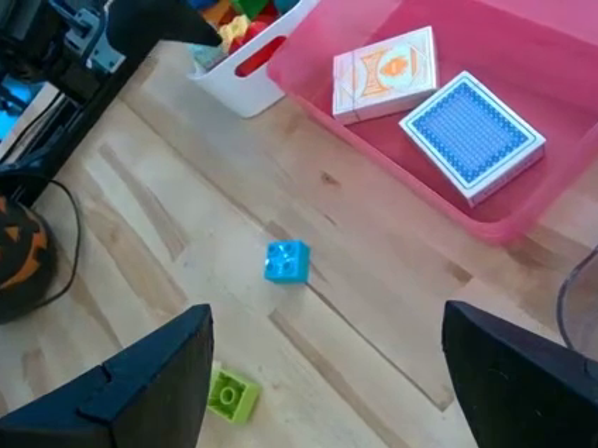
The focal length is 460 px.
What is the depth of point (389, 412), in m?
0.327
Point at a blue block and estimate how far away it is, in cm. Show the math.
Position in the image: (288, 252)
Edge pixels: (265, 262), (309, 262)
Size in pixels = 309 - 265 = 44 px
True size ≈ 3.7 cm
Depth = focal length × true size / size in pixels = 460 × 3.7 / 44 = 38.7 cm
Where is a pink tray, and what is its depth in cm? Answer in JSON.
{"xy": [573, 57], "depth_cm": 34.6}
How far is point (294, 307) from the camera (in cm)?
39.1
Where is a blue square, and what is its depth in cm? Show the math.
Position in the image: (467, 128)
Edge pixels: (440, 157), (499, 109)
Size in pixels = √((499 - 440)² + (157 - 109)²) = 76 px
True size ≈ 5.4 cm
Depth = focal length × true size / size in pixels = 460 × 5.4 / 76 = 32.7 cm
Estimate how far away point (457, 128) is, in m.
0.349
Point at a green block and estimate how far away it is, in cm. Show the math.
Position in the image: (234, 392)
Edge pixels: (223, 416), (238, 375)
Size in pixels = √((238 - 223)² + (416 - 375)²) = 44 px
True size ≈ 3.6 cm
Depth = focal length × true size / size in pixels = 460 × 3.6 / 44 = 37.6 cm
